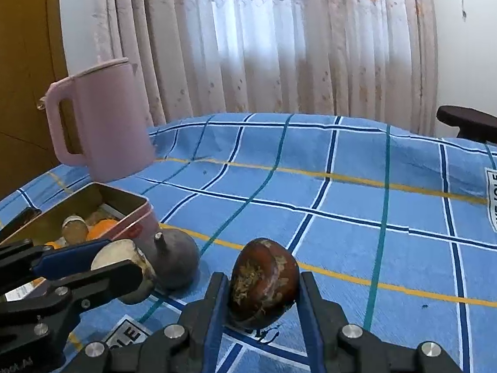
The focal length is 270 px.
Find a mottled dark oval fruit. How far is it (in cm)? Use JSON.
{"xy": [265, 271], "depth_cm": 11.1}
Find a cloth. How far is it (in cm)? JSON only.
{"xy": [279, 10], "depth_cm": 103.1}
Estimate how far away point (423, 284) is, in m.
0.179
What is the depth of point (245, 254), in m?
0.126
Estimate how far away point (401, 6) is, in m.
1.307
